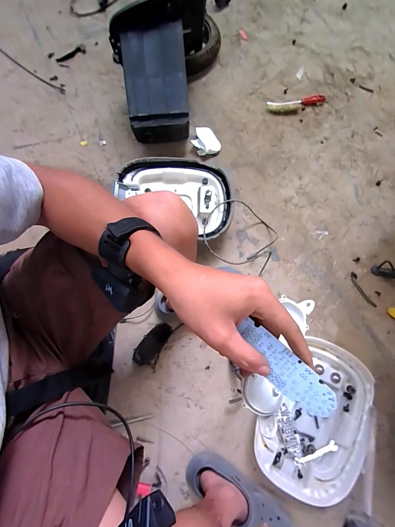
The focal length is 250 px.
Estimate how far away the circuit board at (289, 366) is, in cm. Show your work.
Edges: (237, 326), (332, 411)
Real span ~ 11.4 cm
Span in the image = sqrt((332 - 237)**2 + (411 - 326)**2) = 127 px
Distance = focal length * real span / span in the image = 250 * 11.4 / 127 = 22.4 cm
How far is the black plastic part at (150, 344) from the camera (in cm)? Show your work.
Edges: (168, 324), (137, 365)
Real span ~ 14.3 cm
Span in the image = sqrt((168 - 137)**2 + (365 - 324)**2) = 51 px
Distance = focal length * real span / span in the image = 250 * 14.3 / 51 = 70.1 cm
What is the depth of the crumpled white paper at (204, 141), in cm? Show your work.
Edges: (191, 142), (219, 142)
Real span ~ 10.1 cm
Span in the image = 219 - 191 = 28 px
Distance = focal length * real span / span in the image = 250 * 10.1 / 28 = 90.2 cm
